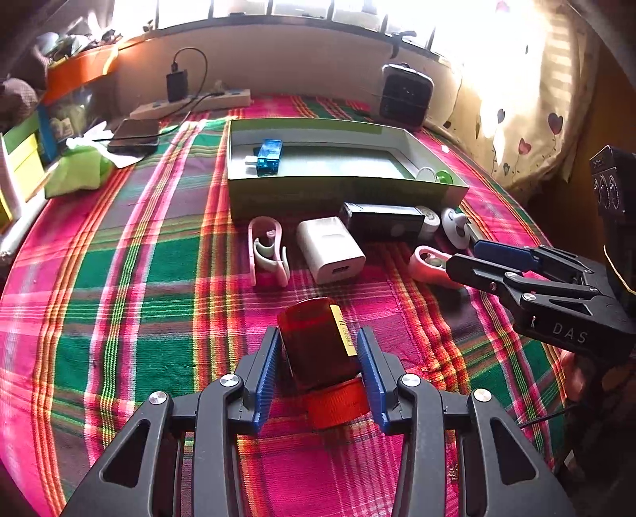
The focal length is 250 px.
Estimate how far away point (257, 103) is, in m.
0.399
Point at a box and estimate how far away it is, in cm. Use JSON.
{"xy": [332, 162], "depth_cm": 25.5}
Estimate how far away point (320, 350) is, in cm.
10.2
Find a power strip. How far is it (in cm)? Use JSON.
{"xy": [233, 98], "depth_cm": 36.1}
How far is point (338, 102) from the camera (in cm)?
48.4
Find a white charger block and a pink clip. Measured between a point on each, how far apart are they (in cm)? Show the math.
White charger block: pixel (334, 257), depth ≈ 14.3 cm
Pink clip: pixel (429, 270), depth ≈ 15.7 cm
Offset in the image plane ≈ 6.8 cm
Depth offset = 15.7 − 14.3 = 1.4 cm
Total distance = √(offset in the image plane² + depth offset²) = √(6.8² + 1.4²) = 6.9 cm
